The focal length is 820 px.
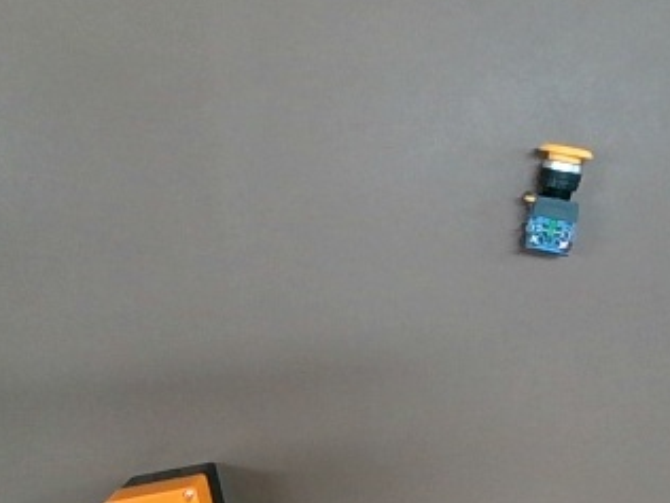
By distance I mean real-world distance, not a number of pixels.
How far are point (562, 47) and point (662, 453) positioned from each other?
12.45 inches

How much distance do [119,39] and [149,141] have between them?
0.252 ft

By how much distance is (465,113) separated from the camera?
61.2 cm

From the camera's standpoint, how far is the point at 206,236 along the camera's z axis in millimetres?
636

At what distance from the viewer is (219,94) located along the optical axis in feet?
2.068

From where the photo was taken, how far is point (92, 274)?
2.121 ft

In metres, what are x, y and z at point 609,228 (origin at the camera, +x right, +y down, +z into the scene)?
(0.206, -0.017, 0.606)

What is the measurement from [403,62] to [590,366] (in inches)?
10.53

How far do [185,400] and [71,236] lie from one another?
0.153 m

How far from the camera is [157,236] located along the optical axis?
64.0 cm

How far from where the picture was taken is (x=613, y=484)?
61.5 cm

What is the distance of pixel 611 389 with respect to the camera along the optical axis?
24.09 inches

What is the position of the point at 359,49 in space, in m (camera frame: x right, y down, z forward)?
(0.019, -0.147, 0.618)

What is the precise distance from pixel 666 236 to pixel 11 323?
0.508 metres

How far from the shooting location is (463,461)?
0.626 metres

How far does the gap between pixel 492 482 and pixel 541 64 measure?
1.045 ft

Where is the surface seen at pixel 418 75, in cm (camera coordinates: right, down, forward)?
(6.2, -12.8, 61.5)

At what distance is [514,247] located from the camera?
614 millimetres
